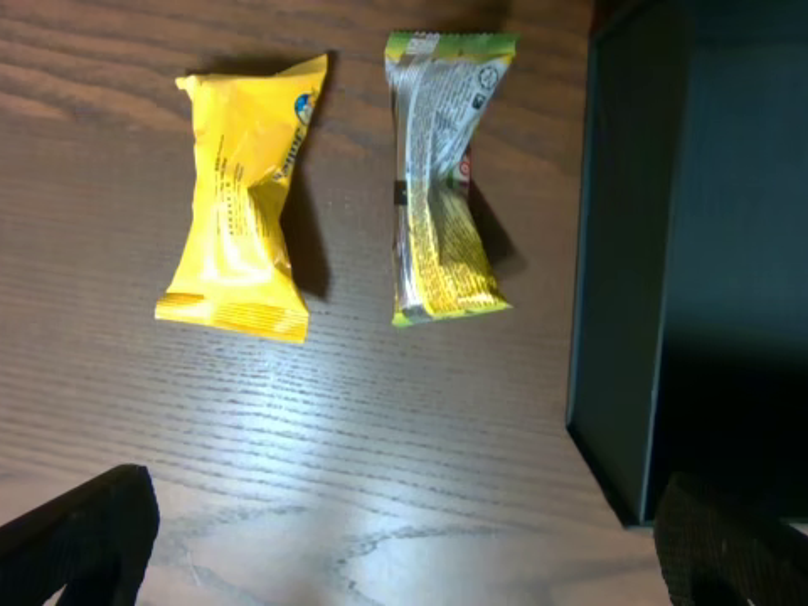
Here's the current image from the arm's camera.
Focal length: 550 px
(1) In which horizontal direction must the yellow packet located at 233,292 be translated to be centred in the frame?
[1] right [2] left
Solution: 1
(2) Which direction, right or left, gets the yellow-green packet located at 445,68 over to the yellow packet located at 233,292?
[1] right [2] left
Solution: 2
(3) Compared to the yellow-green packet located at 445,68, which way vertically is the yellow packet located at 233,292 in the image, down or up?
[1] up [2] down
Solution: 2
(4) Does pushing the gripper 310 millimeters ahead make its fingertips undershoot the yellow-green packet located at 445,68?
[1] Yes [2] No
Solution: 2
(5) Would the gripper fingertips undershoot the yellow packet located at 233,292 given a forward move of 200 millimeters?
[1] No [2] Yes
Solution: 1
